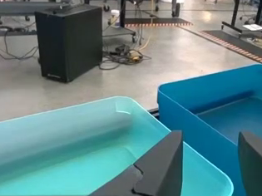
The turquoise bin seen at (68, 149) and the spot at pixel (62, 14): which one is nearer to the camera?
The turquoise bin seen at (68, 149)
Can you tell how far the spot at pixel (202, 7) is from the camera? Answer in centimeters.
566.1 centimeters
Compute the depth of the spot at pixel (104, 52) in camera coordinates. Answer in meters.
3.104 meters
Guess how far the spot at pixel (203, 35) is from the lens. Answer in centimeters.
409.7 centimeters
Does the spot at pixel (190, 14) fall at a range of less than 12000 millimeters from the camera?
Yes
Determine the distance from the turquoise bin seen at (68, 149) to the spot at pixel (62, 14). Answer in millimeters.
2042 millimeters
